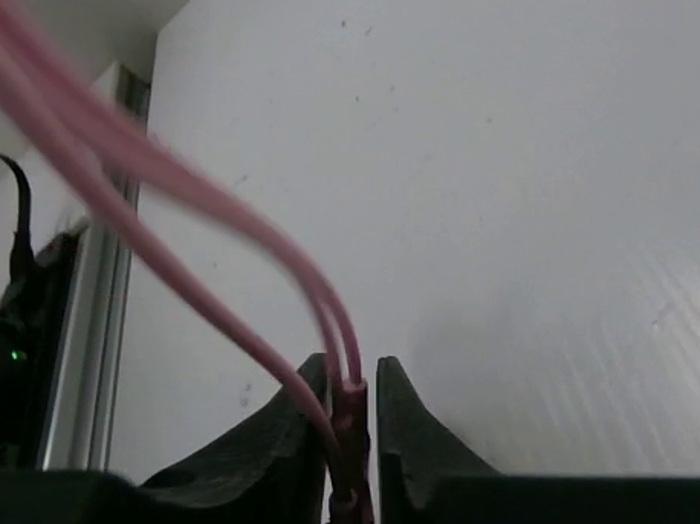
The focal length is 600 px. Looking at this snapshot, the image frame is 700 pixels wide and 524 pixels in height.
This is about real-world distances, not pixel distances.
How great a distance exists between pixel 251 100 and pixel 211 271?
10.9 centimetres

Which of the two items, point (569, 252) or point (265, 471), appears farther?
point (569, 252)

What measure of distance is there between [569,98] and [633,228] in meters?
0.054

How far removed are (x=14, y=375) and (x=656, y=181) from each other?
12.61 inches

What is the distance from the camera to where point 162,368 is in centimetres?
26.1

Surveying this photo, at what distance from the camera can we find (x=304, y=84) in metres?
0.301

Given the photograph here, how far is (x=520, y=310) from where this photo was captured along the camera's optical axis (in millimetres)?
158

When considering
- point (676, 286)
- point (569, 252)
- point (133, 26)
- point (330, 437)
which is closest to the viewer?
point (330, 437)

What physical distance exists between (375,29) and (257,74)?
8.9 centimetres

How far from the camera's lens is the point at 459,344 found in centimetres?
16.5

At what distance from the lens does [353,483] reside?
11.7 centimetres

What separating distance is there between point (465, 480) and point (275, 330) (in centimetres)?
19.3

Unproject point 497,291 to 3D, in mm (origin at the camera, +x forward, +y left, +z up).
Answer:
(166, -41, -8)

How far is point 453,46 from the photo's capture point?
0.772 feet

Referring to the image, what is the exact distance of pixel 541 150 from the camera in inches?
7.09

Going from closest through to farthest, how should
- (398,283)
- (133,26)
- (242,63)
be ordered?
(398,283)
(242,63)
(133,26)

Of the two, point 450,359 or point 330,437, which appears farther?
point 450,359

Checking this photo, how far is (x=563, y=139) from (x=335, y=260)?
0.289ft

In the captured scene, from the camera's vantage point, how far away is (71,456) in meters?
0.280

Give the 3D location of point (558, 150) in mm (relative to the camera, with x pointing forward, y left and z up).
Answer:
(176, -61, 33)

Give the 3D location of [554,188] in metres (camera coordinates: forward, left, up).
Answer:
(0.170, -0.058, 0.021)

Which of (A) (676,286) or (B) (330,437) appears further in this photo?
(A) (676,286)

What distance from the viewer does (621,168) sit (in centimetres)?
15.9
